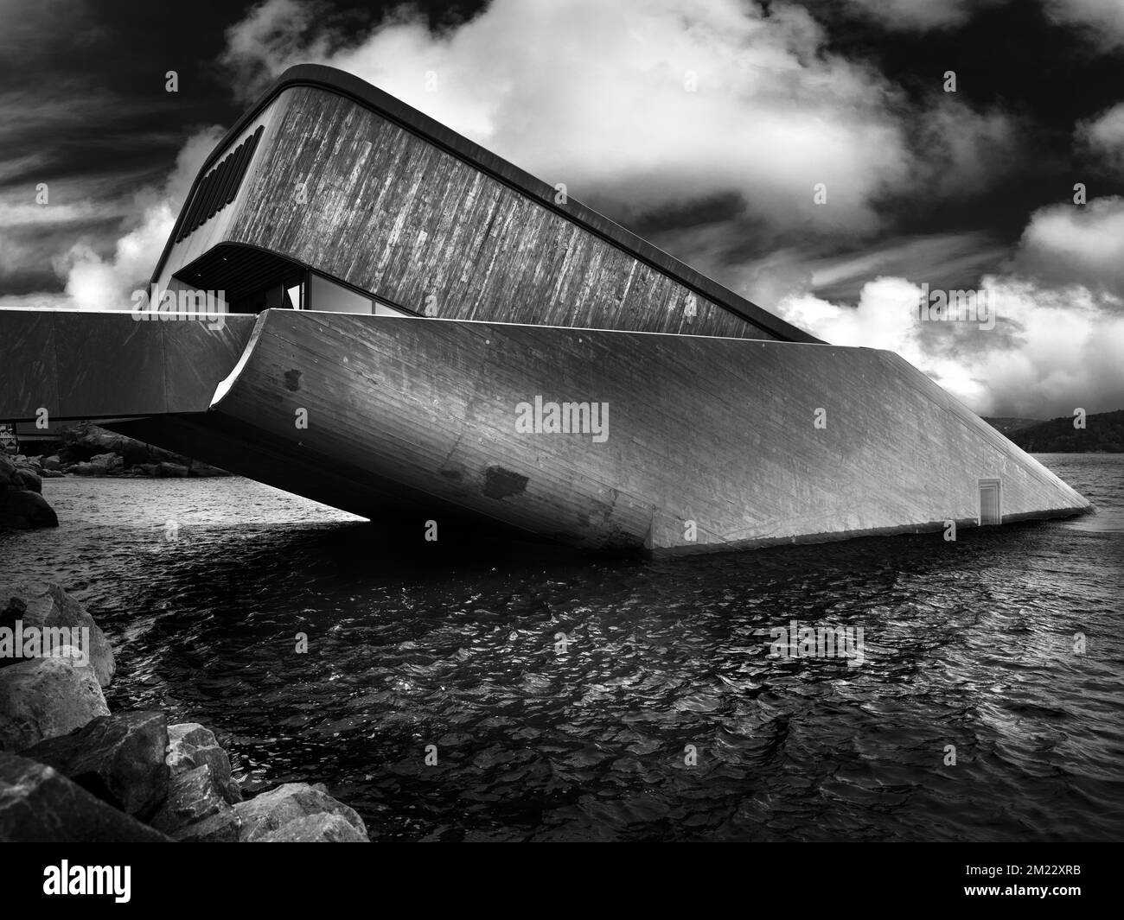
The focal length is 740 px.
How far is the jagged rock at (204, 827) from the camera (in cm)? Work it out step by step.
Edge pixels: (171, 835), (240, 835)
True span ≈ 37.8 cm
Span in the image = 240 - 171 = 69 px
Depth = focal length · true span / span in the image = 740 · 37.8 / 69 = 405.4 cm
